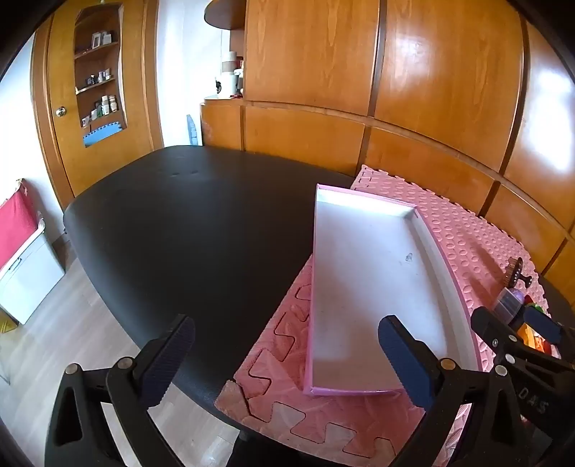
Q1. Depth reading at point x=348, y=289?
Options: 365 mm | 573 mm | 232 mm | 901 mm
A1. 232 mm

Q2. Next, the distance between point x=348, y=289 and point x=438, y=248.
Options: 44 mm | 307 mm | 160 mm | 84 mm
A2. 160 mm

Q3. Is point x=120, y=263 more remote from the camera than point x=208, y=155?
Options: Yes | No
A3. No

